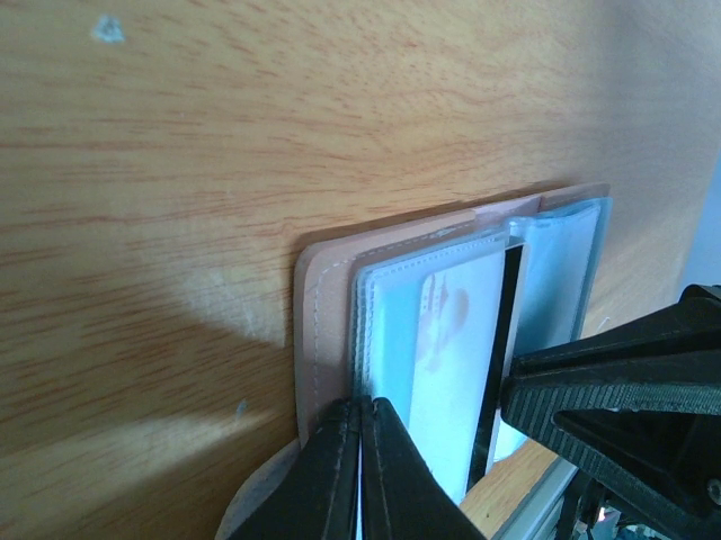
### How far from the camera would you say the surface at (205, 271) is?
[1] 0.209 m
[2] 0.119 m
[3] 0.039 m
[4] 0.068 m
[4]

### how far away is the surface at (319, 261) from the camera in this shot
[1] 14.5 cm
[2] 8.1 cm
[2]

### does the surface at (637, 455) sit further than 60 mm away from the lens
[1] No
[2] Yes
[2]

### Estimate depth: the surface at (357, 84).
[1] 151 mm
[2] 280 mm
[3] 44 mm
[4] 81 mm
[4]

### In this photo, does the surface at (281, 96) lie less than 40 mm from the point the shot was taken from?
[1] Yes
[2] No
[2]

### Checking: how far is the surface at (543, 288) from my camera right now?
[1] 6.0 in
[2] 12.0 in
[1]

